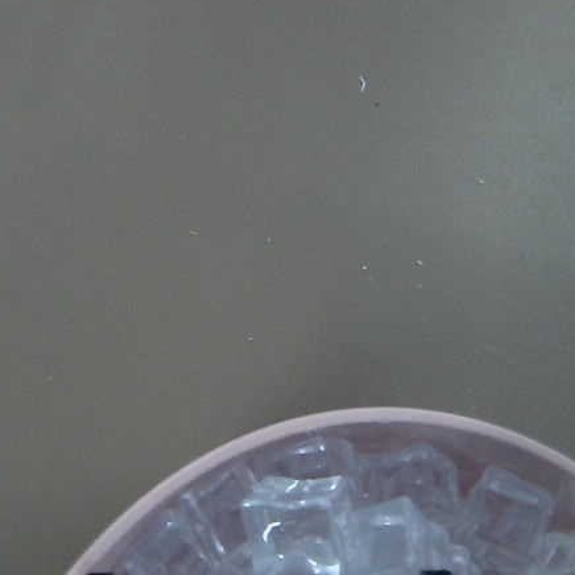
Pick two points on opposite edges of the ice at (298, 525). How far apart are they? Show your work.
Physical span ≈ 2.7 cm
Opposite edges: (245, 525), (342, 525)
Span in pixels = 342 − 245 = 97 px
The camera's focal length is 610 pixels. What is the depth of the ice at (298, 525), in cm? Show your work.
Distance = focal length × physical span ÷ span in pixels = 610 × 2.7 ÷ 97 = 17.0 cm
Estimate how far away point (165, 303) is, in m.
0.25
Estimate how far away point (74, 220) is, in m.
0.25
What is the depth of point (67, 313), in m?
0.24
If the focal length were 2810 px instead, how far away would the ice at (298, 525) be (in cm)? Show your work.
Distance = focal length × physical span ÷ span in pixels = 2810 × 2.7 ÷ 97 = 78.2 cm
